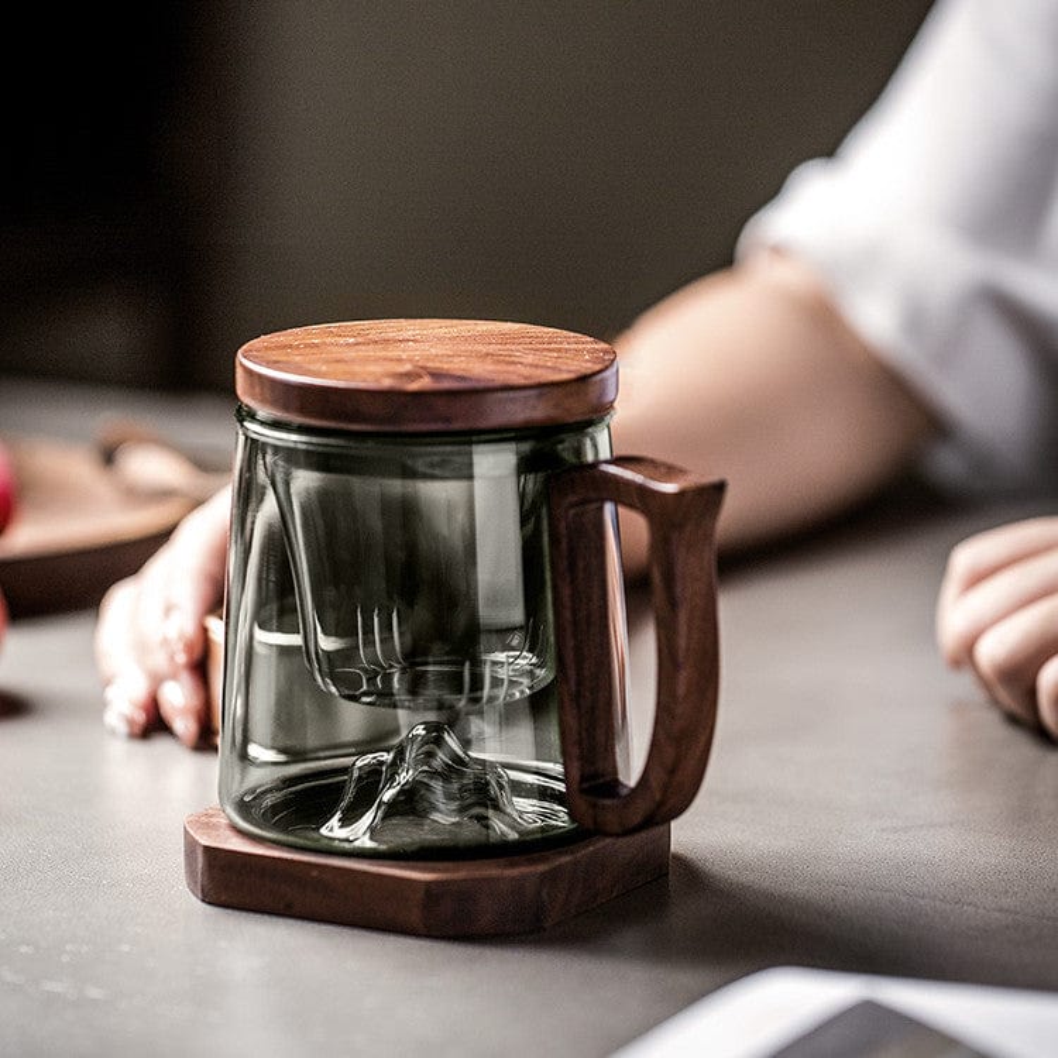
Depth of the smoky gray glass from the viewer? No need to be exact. 0.64 metres
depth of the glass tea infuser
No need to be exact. 0.64 metres
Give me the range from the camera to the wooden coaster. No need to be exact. 0.64 metres
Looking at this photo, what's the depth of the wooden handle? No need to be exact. 0.62 metres
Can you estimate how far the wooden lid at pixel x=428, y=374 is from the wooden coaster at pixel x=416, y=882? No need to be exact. 0.12 metres
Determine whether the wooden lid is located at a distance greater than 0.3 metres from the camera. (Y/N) Y
